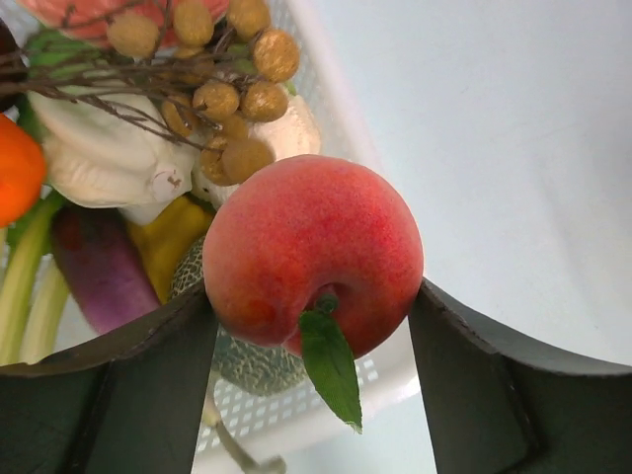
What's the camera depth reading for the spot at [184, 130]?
The image puts the spot at [184, 130] at a depth of 21.6 cm.
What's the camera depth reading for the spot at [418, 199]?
The image puts the spot at [418, 199] at a depth of 33.5 cm.
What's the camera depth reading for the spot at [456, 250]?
The image puts the spot at [456, 250] at a depth of 33.5 cm.
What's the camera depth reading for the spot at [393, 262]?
The image puts the spot at [393, 262] at a depth of 11.5 cm.
